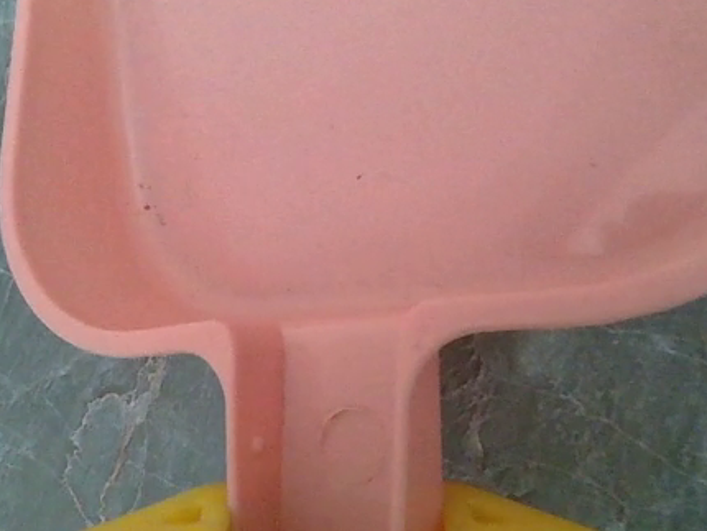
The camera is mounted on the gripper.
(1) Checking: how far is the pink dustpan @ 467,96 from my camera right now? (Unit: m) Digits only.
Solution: 0.11
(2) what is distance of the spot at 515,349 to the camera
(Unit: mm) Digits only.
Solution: 110
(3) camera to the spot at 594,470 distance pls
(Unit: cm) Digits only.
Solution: 10
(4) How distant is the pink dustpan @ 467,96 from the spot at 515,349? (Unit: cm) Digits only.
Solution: 4
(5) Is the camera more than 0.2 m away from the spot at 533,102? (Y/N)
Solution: N
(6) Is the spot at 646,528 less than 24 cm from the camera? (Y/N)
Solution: Y
